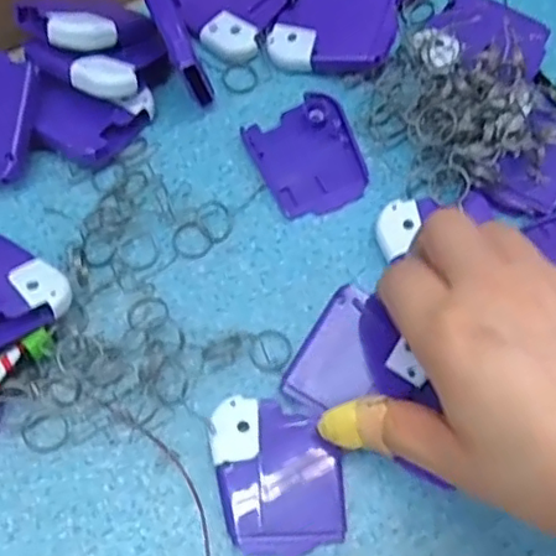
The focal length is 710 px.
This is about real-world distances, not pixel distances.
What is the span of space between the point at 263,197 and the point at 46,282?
110 millimetres

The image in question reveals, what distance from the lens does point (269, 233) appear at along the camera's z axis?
1.098 ft

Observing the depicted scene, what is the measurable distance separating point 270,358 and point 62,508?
0.104m

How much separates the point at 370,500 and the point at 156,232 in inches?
6.01

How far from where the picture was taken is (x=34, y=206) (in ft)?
1.103

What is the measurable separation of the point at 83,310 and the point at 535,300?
0.618ft

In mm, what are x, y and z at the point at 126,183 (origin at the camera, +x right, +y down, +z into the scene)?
(-72, -45, 341)

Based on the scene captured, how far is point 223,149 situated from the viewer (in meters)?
0.353

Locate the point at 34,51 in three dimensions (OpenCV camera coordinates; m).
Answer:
(-0.117, -0.109, 0.344)

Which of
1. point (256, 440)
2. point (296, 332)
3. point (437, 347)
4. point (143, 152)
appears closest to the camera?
point (437, 347)

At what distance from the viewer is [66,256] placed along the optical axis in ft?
1.059

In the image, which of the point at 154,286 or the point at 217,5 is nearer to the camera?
the point at 154,286

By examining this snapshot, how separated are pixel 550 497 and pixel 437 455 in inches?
1.70

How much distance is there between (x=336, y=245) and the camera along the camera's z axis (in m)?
0.333

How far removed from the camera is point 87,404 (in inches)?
11.47

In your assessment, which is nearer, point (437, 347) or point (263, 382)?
point (437, 347)

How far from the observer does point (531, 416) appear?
0.217 metres

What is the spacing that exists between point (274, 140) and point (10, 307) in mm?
152

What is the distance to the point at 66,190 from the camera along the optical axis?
33.9 centimetres

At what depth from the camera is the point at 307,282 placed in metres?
0.324

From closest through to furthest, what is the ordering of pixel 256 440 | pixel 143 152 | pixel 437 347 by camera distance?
pixel 437 347
pixel 256 440
pixel 143 152

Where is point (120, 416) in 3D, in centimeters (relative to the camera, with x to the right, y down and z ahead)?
(-6.5, 5.7, 29.1)

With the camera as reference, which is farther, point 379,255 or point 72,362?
point 379,255
